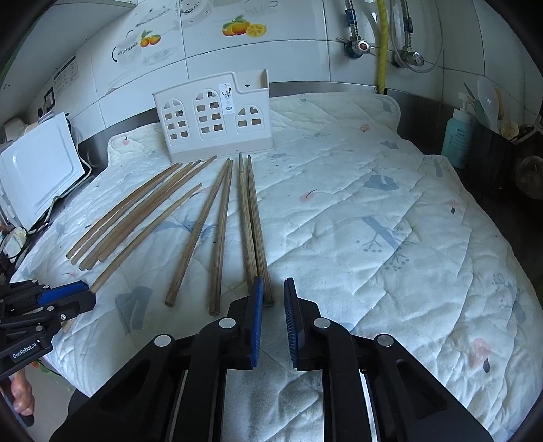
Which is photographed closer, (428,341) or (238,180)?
(428,341)

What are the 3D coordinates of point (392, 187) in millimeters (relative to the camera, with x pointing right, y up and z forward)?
(142, 51, 212)

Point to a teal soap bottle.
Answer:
[457, 135]

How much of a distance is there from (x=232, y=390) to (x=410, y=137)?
58.7 cm

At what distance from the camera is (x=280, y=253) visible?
0.16 m

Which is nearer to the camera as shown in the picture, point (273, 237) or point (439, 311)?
point (439, 311)

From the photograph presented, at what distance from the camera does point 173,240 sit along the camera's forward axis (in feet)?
0.60

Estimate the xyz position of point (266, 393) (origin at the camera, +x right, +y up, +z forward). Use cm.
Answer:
(-0.2, -8.2, 8.3)

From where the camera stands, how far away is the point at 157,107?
0.887ft

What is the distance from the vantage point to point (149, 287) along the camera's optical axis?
14.2 cm

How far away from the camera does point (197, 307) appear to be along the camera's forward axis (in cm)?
12.8

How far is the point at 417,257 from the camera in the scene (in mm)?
136

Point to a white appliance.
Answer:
(37, 169)

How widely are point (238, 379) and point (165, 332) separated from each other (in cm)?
5.8

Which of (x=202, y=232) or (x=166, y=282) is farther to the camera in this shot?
(x=202, y=232)

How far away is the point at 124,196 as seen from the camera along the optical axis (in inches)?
10.71

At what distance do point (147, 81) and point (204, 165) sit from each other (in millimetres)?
371

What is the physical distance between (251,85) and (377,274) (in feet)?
1.14

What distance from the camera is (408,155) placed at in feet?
0.94
